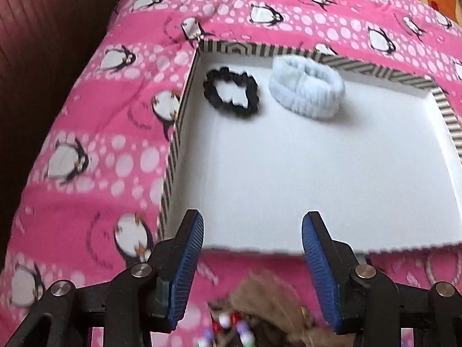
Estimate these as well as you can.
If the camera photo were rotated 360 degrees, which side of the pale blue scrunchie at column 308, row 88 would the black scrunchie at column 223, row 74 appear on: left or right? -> left
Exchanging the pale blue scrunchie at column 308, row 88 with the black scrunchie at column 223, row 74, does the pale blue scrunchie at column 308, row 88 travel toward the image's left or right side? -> left
